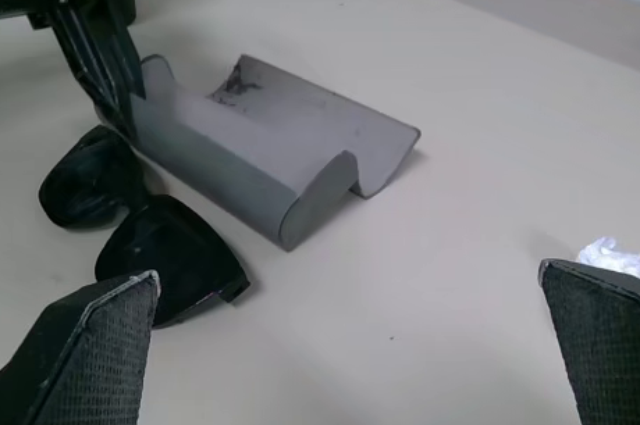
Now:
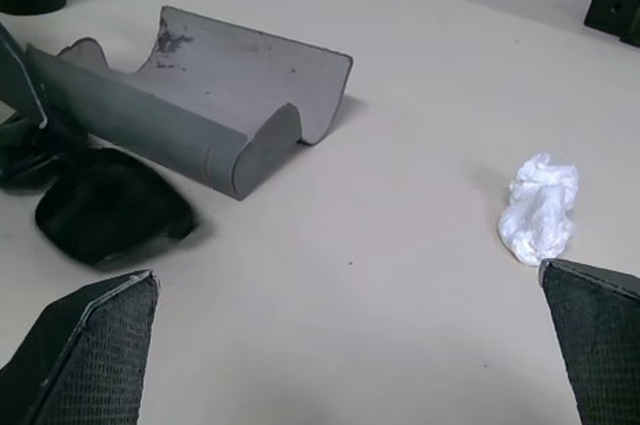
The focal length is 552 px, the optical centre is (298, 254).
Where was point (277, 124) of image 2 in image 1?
[332, 172]
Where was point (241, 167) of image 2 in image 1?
[291, 217]
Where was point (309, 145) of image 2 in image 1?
[364, 197]
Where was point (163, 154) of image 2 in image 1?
[215, 197]
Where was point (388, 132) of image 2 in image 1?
[446, 184]
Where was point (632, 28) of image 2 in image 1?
out of view
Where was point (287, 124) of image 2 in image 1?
[343, 171]
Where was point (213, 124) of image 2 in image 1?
[267, 174]
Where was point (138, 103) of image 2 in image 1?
[195, 145]
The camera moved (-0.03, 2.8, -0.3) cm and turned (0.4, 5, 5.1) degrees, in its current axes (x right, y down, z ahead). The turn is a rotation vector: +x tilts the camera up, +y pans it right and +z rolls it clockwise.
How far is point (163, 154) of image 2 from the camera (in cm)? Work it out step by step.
Same point in image 1: (215, 197)
Lens distortion: small
With the camera's turn undone = (215, 197) rotated by (-0.4, -5, -5.1) degrees = (160, 210)
Shift in y = 210 - 154 = 56 px
Pixels from centre = 210 - 254 = -44 px
Depth = (focal length * move down - pixels from centre * move ahead) / shift = (552 * 2.8 - (-44) * (-0.3)) / 56 = (1545.6 - 13.2) / 56 = 1532.4 / 56 = 27.4 cm
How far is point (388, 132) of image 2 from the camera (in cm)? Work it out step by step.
Same point in image 1: (446, 184)
Lens distortion: small
With the camera's turn undone = (446, 184) rotated by (-0.4, -5, -5.1) degrees = (389, 179)
Shift in y = 179 - 132 = 47 px
Pixels from centre = 179 - 254 = -75 px
Depth = (focal length * move down - pixels from centre * move ahead) / shift = (552 * 2.8 - (-75) * (-0.3)) / 47 = (1545.6 - 22.5) / 47 = 1523.1 / 47 = 32.4 cm
